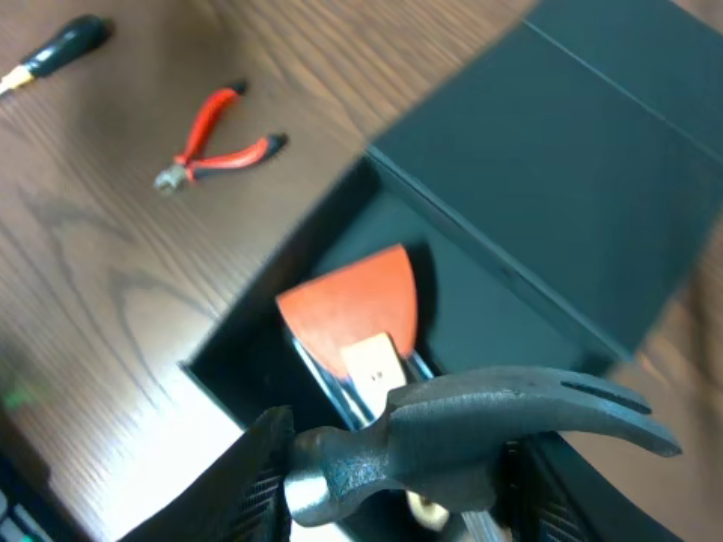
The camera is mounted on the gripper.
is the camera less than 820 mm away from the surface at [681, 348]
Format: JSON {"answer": true}
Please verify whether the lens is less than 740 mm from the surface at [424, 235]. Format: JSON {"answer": true}
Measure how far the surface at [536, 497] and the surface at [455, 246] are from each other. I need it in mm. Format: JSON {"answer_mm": 301}
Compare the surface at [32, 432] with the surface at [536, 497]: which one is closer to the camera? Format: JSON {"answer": "surface at [536, 497]"}
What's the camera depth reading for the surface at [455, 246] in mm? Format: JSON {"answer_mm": 365}
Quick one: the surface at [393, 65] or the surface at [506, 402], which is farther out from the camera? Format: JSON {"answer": "surface at [393, 65]"}
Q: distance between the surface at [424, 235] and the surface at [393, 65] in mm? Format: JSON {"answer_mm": 140}
